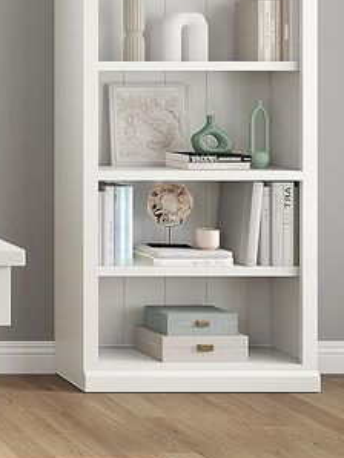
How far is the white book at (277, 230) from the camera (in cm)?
552.7
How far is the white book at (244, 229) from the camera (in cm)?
559.0
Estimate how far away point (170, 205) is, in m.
5.641
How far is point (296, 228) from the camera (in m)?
5.535
